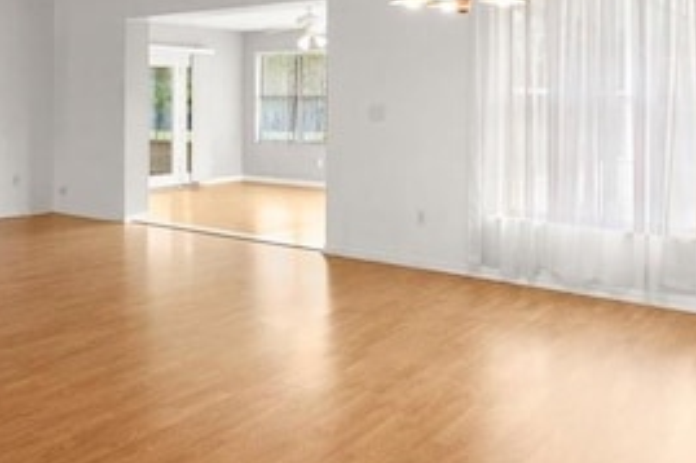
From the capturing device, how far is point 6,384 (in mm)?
3653

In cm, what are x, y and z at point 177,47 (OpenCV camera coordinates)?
(-268, -287, 1093)

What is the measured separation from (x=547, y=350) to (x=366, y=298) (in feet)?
4.58

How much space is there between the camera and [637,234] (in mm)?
5475

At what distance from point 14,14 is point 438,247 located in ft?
18.9

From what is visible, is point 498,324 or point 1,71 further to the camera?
point 1,71

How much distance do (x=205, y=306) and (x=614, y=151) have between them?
3074mm

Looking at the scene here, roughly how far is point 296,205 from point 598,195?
16.6ft

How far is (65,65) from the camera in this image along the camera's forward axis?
340 inches

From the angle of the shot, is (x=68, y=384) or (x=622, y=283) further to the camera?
(x=622, y=283)

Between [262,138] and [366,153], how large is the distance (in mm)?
6101

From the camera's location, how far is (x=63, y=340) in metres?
4.33

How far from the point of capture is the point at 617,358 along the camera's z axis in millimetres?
4457

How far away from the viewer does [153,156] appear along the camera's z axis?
450 inches

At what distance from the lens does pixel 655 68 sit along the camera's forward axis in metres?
5.19

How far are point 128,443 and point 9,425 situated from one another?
570 mm

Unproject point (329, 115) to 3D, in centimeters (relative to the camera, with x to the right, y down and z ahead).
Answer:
(-19, -110, 675)

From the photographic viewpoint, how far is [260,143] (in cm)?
1248

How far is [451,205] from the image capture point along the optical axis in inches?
246

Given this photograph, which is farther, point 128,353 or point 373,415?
point 128,353

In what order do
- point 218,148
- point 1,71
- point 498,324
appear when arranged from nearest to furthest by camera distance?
1. point 498,324
2. point 1,71
3. point 218,148

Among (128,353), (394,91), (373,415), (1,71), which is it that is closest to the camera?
(373,415)

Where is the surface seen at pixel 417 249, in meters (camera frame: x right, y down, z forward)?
(0.56, 0.11, 6.48)
